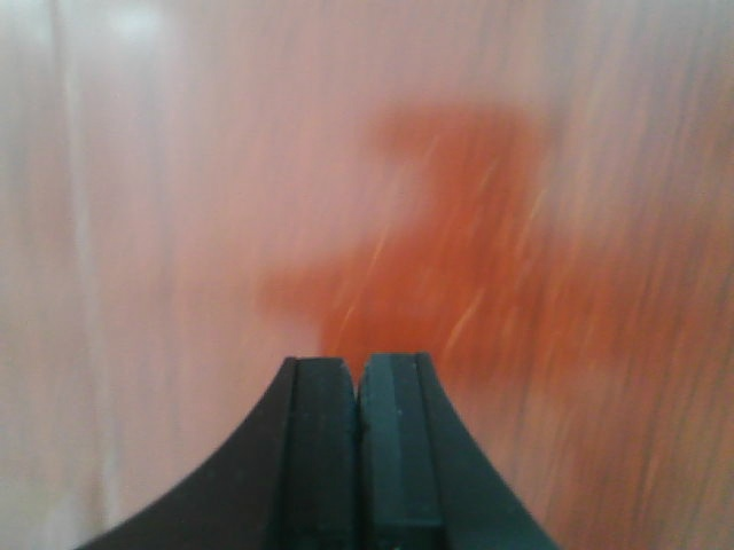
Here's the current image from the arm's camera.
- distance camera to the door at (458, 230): 15.3 centimetres.
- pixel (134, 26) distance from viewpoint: 15.3 centimetres.
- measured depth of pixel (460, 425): 8.8 centimetres.
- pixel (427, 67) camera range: 14.4 centimetres.
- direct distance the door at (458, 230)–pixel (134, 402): 11.7 centimetres.
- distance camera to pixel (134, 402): 18.3 centimetres.
